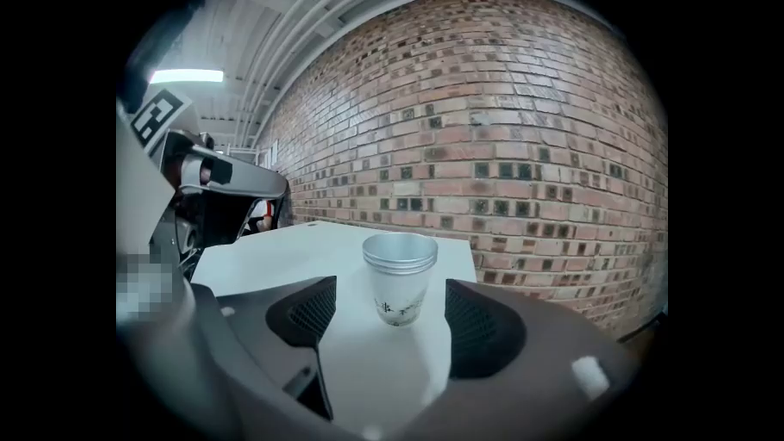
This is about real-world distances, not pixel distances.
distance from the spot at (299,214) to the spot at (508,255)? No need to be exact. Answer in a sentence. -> The spot at (299,214) and the spot at (508,255) sit about 126 centimeters from each other.
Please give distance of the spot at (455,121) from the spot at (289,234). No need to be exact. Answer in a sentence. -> Between the spot at (455,121) and the spot at (289,234), the distance is 75 centimeters.
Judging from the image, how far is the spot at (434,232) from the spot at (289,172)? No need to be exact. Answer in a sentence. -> The vector from the spot at (434,232) to the spot at (289,172) has a length of 122 centimeters.
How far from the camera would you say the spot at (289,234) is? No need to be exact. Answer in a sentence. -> The camera is separated from the spot at (289,234) by 46 centimeters.
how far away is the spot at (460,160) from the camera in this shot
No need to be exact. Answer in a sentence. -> Looking through the camera, the spot at (460,160) is about 36 centimeters away.
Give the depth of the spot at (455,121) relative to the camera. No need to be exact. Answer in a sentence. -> From the viewpoint of this photo, the spot at (455,121) is 34 centimeters away.
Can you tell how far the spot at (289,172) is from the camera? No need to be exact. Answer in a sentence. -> The distance between the camera and the spot at (289,172) comes out to 93 centimeters.
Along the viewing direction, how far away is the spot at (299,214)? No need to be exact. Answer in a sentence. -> Along the camera's viewing axis, the spot at (299,214) is 91 centimeters out.
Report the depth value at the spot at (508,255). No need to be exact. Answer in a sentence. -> The distance between the lens and the spot at (508,255) is 33 centimeters.
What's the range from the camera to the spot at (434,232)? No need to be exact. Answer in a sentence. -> In this image, the depth of the spot at (434,232) is roughly 44 centimeters.
